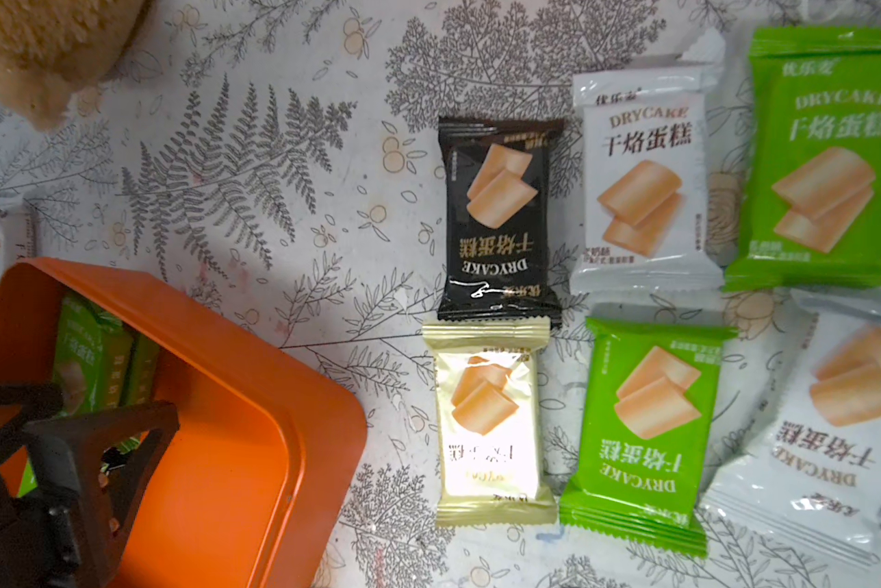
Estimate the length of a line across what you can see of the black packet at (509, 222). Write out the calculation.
Actual size ≈ 4.2 cm
Endpoints: (447, 222), (547, 223)
Size in pixels = √((547 - 447)² + (223 - 222)²) = 100 px
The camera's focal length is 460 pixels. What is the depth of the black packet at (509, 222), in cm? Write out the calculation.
Distance = focal length × actual size / size in pixels = 460 × 4.2 / 100 = 19.3 cm
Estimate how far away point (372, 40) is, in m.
0.222
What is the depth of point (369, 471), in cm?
23.0
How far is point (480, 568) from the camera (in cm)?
21.3
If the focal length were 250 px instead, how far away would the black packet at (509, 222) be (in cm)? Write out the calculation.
Distance = focal length × actual size / size in pixels = 250 × 4.2 / 100 = 10.5 cm
